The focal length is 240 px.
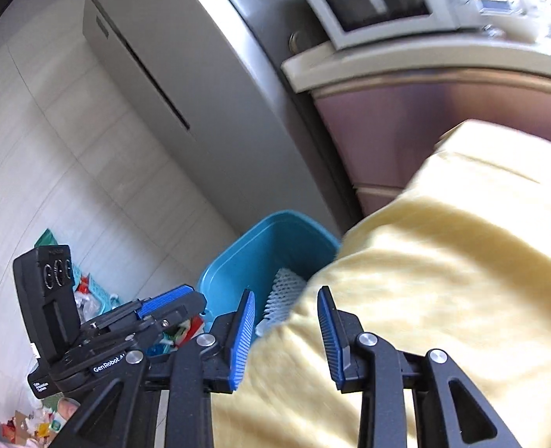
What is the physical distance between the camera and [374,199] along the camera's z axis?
68.0 cm

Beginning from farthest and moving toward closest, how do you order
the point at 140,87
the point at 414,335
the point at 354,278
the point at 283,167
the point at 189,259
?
the point at 189,259 → the point at 140,87 → the point at 283,167 → the point at 354,278 → the point at 414,335

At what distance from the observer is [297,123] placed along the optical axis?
0.593 metres

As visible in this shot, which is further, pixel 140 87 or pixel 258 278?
pixel 140 87

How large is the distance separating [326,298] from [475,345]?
0.334 ft

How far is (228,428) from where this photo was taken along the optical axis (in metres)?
0.130

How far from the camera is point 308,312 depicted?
0.553 ft

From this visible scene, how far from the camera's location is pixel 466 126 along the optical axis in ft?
0.688

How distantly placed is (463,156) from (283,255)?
321mm

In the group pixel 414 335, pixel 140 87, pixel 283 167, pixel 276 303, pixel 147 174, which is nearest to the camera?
pixel 414 335

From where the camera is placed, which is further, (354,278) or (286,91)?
(286,91)

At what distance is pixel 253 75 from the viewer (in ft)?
1.592

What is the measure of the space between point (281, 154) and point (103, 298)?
1.069m

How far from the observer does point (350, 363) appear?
0.065 m

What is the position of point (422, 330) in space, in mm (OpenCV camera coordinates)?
(92, 65, 118)

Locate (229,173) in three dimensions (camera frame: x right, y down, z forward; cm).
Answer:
(-18.9, -20.8, 96.5)

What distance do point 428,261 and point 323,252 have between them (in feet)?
0.594

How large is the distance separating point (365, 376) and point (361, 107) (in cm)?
55.2

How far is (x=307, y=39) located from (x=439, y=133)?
0.455m

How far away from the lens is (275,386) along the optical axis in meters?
0.141

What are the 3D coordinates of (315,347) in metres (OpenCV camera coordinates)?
(0.027, 0.084, 0.146)

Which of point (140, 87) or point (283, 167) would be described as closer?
point (283, 167)

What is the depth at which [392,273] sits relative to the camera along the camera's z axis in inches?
6.14
